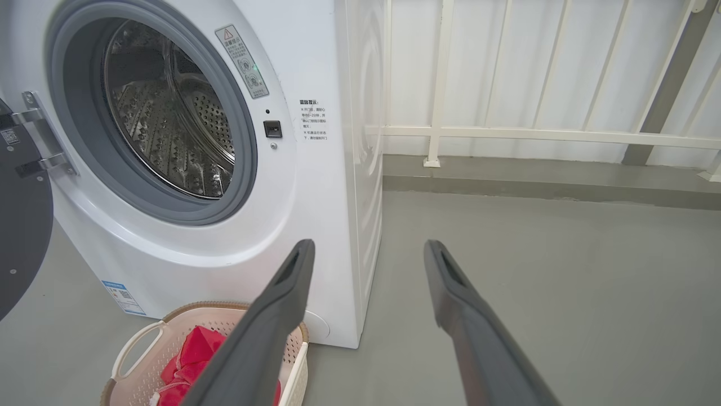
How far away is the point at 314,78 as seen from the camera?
0.970 feet

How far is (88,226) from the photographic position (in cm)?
49.6

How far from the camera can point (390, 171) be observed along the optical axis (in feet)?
3.733

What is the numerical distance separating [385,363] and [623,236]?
0.842m

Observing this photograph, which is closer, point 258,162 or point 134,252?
point 258,162

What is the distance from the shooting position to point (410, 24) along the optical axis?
974 millimetres

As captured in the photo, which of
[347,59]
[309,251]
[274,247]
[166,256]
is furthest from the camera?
[166,256]

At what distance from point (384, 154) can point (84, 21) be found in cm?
103.0

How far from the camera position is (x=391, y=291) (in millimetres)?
687

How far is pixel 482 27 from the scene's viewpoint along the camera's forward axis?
957 millimetres

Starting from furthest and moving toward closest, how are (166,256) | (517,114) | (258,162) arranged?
(517,114) → (166,256) → (258,162)

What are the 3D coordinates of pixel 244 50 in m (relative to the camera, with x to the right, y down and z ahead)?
(-0.127, -0.172, 0.309)

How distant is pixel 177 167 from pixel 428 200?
0.819 meters

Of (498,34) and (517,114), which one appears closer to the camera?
(498,34)

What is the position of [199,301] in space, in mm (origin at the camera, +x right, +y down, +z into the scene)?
(-314, 195, 548)

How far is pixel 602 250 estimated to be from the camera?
772 mm

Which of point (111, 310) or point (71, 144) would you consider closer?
point (71, 144)

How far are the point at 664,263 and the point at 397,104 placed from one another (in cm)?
96.6

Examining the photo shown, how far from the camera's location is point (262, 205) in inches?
16.54

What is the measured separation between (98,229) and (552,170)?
56.55 inches

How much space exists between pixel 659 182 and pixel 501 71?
0.725 meters

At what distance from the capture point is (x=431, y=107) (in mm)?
1099

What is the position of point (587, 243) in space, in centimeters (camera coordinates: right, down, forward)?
(68.6, 11.9, 80.7)
